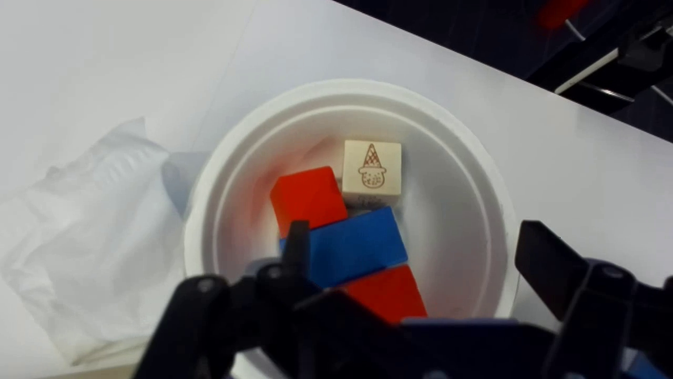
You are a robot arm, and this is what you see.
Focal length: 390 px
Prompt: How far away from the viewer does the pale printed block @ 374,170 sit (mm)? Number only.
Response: 206

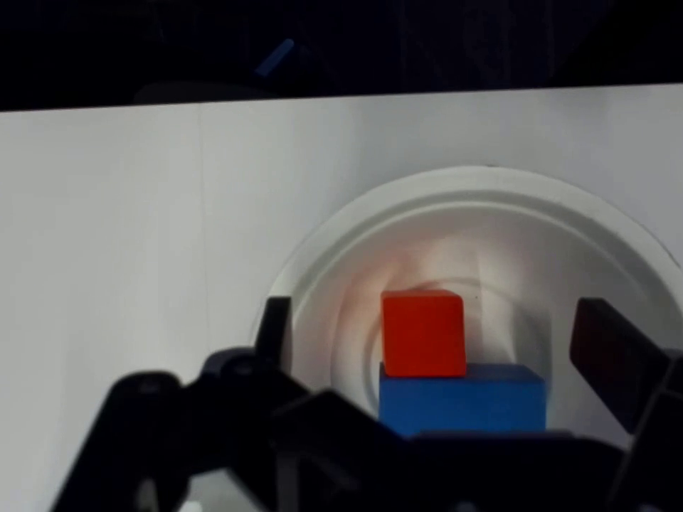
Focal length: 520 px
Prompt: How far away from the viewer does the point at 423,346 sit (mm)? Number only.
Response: 197

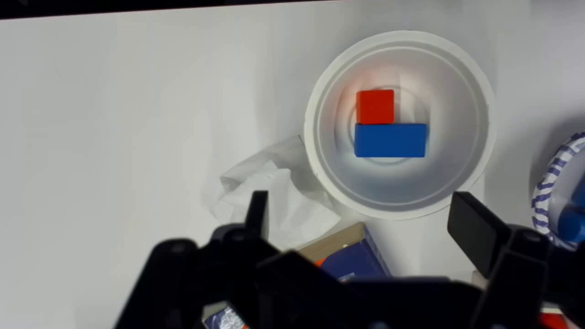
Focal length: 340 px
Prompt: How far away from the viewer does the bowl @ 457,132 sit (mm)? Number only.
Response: 299

